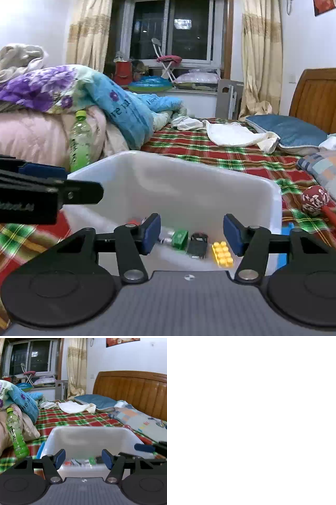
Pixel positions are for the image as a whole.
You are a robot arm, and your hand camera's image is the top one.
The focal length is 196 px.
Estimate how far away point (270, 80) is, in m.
1.762
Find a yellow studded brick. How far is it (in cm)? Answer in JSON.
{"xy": [222, 253], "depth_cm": 28.5}
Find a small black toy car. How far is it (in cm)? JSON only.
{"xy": [198, 244], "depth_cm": 30.2}
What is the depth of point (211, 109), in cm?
205.8
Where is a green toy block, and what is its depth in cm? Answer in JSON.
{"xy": [180, 239], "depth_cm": 30.6}
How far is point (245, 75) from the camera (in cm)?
170.5
